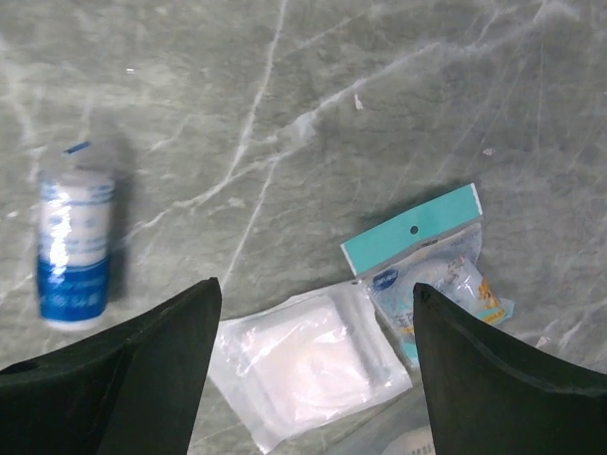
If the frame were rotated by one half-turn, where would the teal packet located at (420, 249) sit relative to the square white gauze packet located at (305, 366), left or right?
left
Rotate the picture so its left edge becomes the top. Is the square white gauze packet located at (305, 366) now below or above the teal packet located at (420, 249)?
above
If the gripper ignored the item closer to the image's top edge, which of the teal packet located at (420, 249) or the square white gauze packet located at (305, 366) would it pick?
the square white gauze packet
